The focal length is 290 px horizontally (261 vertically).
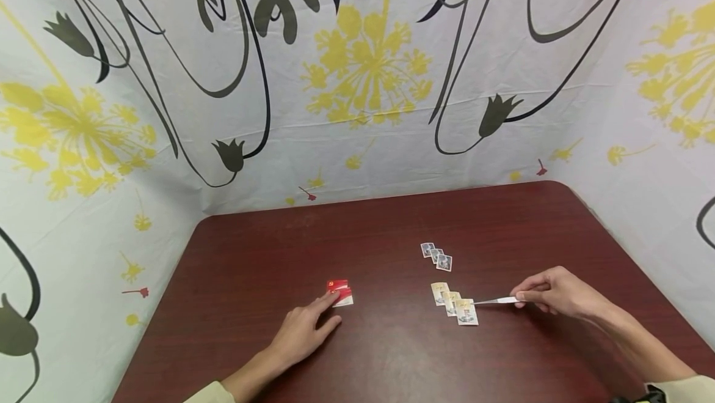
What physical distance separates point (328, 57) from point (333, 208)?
0.429m

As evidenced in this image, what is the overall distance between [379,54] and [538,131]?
40.9 cm

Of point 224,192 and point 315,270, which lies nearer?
point 315,270

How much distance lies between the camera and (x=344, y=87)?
0.556 meters

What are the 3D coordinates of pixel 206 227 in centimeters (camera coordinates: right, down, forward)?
(-42.9, 8.3, 81.1)

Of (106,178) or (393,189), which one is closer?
(106,178)

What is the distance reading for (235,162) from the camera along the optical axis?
68.3 cm

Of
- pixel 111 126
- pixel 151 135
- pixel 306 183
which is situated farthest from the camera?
pixel 306 183

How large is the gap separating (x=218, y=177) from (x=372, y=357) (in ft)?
1.839

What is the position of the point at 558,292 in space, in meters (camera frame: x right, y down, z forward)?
(0.306, 0.155, 0.462)

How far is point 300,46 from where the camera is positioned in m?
0.500

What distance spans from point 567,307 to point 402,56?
1.701 ft

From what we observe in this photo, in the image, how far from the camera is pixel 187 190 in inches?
28.70

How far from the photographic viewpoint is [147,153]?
23.55 inches

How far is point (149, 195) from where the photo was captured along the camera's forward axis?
650 millimetres

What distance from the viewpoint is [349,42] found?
495 millimetres

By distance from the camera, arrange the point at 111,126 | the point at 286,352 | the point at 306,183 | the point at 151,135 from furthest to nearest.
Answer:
the point at 306,183 → the point at 151,135 → the point at 111,126 → the point at 286,352

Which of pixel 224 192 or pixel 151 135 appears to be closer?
pixel 151 135

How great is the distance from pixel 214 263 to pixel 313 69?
0.546 m

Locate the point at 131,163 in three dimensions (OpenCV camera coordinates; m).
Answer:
(-0.483, -0.091, 0.600)

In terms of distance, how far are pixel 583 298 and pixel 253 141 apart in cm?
66.5

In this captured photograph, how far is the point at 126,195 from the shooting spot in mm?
600

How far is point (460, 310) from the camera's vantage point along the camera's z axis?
0.555 meters
